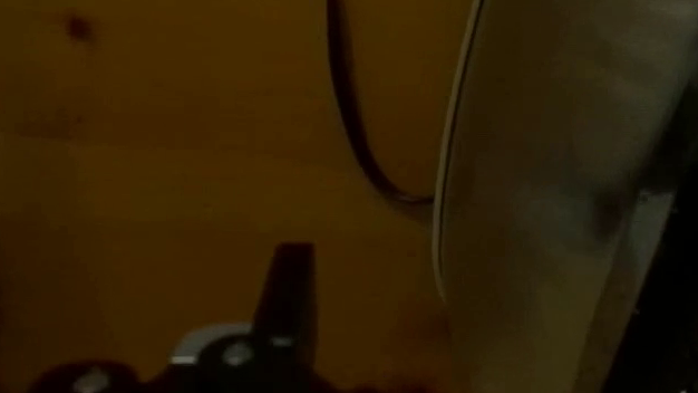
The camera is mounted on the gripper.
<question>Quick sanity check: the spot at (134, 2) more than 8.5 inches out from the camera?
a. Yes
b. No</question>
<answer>a</answer>
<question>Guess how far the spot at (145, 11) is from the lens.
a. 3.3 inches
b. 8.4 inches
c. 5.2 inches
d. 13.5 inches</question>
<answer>d</answer>
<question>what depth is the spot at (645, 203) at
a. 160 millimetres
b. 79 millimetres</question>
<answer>a</answer>
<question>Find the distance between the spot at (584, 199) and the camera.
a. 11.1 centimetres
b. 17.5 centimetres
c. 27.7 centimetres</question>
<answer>b</answer>
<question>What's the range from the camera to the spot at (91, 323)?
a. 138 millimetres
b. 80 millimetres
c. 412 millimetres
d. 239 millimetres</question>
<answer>c</answer>
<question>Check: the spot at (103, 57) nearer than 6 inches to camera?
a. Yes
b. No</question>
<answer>b</answer>
